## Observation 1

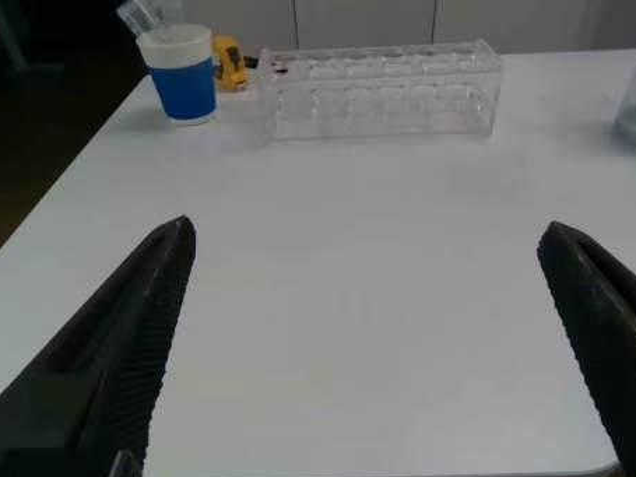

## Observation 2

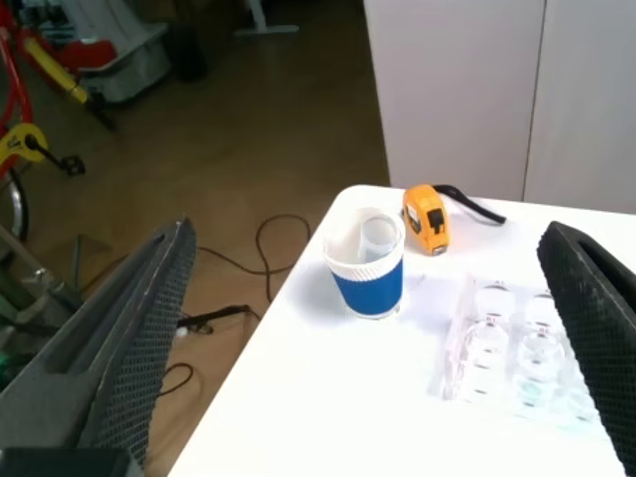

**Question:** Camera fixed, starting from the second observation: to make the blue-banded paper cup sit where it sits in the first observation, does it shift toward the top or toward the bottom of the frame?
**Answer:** Toward the top

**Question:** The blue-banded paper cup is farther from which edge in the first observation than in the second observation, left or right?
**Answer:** Right

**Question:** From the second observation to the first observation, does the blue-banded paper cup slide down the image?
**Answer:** No

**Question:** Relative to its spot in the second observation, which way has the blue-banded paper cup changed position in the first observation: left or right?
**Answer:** Left

